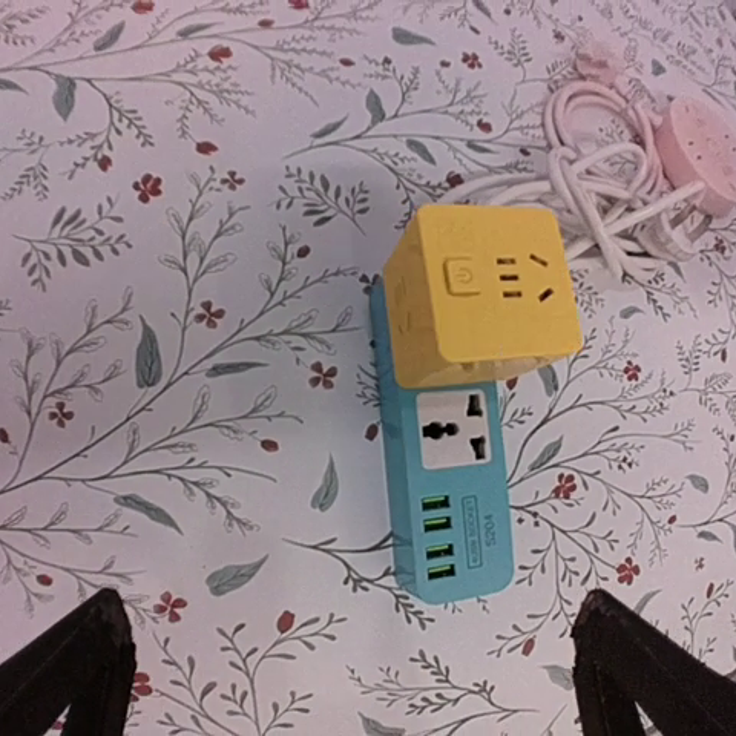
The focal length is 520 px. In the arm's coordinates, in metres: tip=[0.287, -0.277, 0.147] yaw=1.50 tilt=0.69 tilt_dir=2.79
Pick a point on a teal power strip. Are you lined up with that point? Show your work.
Teal power strip: at (442, 433)
Spot straight below the gripper: (281, 541)
Gap right in the image ≈ 0.067 m
Gap up in the image ≈ 0.050 m
Image right, in the arm's axes = (cos(yaw), sin(yaw)) = (cos(1.50), sin(1.50)) = (0.071, 0.997)
Image up, in the arm's axes = (-sin(yaw), cos(yaw)) = (-0.997, 0.071)
Move = gap right * image right + gap up * image up = 0.067 * (0.071, 0.997) + 0.050 * (-0.997, 0.071) = (-0.045, 0.070) m
New position = tip + move = (0.287, -0.277) + (-0.045, 0.070) = (0.242, -0.207) m
Distance to move = sqrt((-0.045)^2 + 0.070^2) = 0.083 m
Lined up (within 0.02 m)? 0.083 >= 0.02, so no
